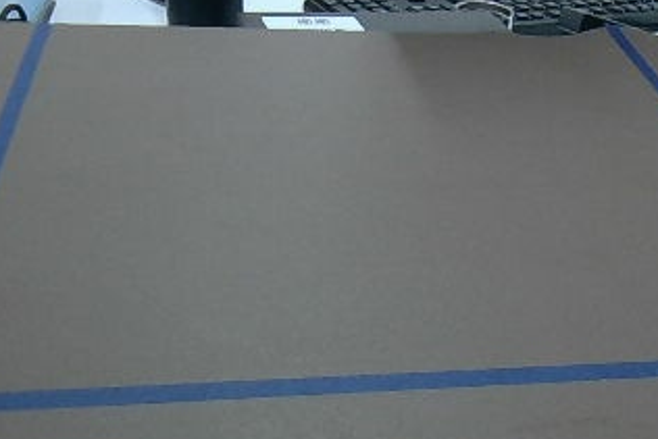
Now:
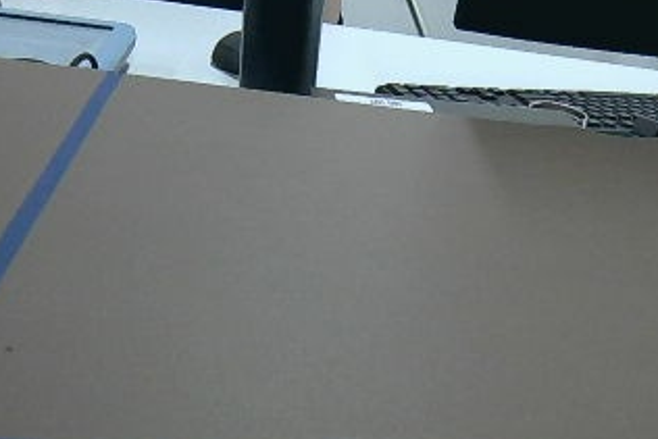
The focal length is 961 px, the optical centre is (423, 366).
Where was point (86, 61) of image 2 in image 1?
[13, 12]
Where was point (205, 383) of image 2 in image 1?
[170, 323]
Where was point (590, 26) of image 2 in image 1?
out of view
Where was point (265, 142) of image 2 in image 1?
[199, 81]
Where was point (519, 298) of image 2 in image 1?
[448, 212]
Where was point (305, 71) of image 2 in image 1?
out of view
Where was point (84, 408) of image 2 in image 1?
[66, 357]
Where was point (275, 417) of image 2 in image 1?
[236, 346]
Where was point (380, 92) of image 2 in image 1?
[308, 8]
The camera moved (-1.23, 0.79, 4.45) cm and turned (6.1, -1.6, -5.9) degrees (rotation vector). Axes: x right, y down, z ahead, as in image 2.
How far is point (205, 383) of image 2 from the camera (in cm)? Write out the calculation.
Same point in image 1: (170, 323)
Lens distortion: small
Corrected for the turn = (170, 323) rotated by (-6.1, 1.6, 5.9) degrees = (199, 401)
Shift in y = 401 − 383 = 18 px
Pixels from centre = 401 − 366 = 35 px
Depth = (focal length × move down − pixels from centre × move ahead) ÷ shift = (961 × 0.79 − 35 × 4.45) ÷ 18 = (759.19 − 155.75) ÷ 18 = 603.44 ÷ 18 = 33.5 cm
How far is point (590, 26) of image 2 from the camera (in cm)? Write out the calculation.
Same point in image 1: out of view, so can't triangulate
Depth by eye ≈ 76.0 cm
